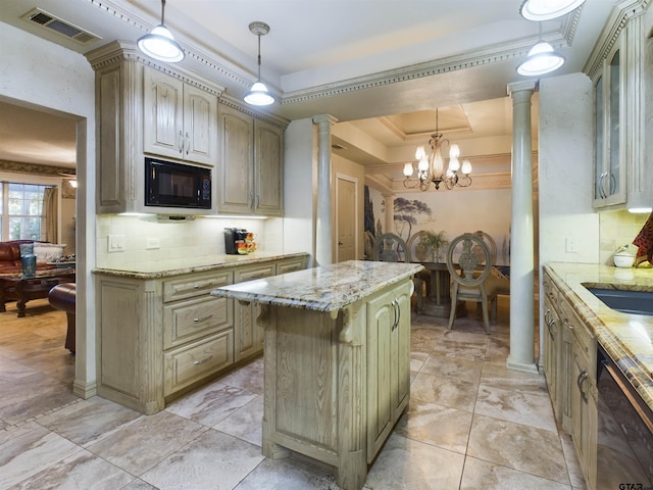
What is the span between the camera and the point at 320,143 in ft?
12.9

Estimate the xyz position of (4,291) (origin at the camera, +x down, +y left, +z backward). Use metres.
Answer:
(0.66, 4.55, -4.98)

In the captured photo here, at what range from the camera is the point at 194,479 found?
1.69 metres

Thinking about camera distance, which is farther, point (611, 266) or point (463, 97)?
point (463, 97)

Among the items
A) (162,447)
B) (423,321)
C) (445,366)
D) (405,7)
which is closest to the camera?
(162,447)

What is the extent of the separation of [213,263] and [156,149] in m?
0.93

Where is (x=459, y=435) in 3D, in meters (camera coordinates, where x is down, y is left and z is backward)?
(1.10, -0.77, -2.04)

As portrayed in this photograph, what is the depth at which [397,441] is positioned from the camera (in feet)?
6.49

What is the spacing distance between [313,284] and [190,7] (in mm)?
2117

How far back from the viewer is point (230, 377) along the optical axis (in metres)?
2.86

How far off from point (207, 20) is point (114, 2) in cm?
68

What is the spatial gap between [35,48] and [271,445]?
109 inches

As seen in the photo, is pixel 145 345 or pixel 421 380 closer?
pixel 145 345

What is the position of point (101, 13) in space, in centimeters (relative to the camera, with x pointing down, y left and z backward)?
(-133, 129, -202)

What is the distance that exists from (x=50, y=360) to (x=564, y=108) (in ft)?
15.9

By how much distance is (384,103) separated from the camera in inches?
136

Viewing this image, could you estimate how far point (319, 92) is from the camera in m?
3.28

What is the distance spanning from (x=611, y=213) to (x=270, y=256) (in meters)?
2.79

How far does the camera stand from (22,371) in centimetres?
297

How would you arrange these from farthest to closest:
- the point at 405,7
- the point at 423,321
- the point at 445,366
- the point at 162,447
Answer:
1. the point at 423,321
2. the point at 445,366
3. the point at 405,7
4. the point at 162,447

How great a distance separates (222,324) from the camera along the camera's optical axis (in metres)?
2.84

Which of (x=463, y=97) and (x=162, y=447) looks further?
(x=463, y=97)

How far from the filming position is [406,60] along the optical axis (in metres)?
2.86
